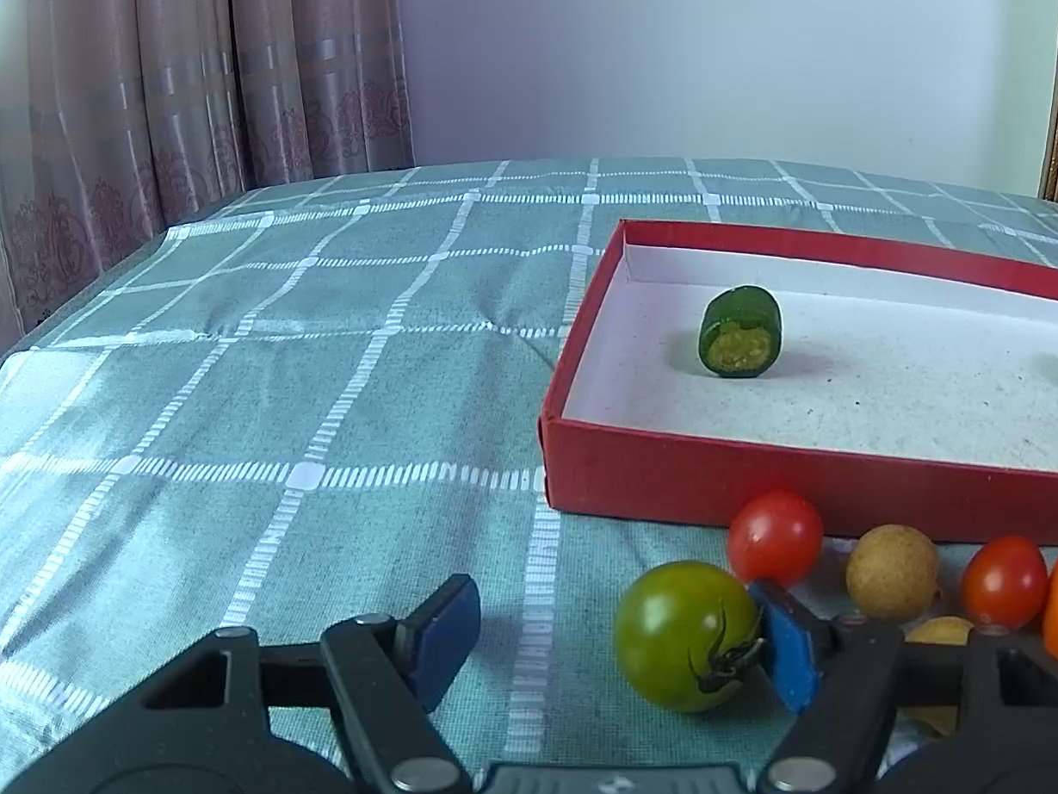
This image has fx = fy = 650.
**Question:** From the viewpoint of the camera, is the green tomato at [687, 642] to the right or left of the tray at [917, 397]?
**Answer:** left

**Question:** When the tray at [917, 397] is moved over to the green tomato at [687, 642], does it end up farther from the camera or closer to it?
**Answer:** closer

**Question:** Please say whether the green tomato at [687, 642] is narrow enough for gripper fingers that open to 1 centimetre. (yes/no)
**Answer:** no

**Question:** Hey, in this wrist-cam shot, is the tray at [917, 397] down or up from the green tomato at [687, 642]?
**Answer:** up

